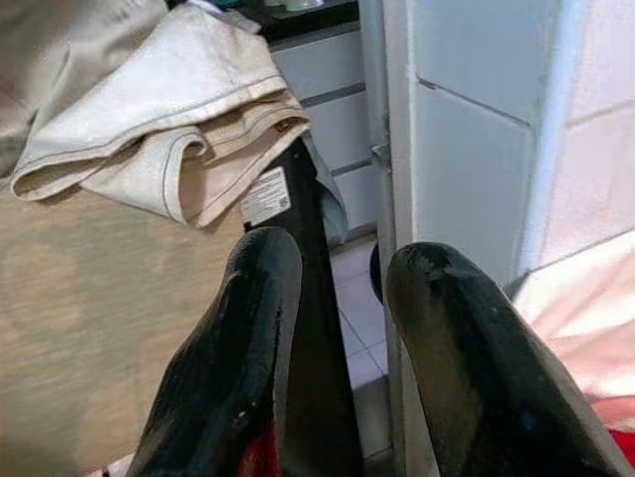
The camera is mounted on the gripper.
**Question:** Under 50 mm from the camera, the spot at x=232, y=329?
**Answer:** no

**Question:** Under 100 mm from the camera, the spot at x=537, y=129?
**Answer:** no

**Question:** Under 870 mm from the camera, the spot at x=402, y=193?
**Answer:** yes

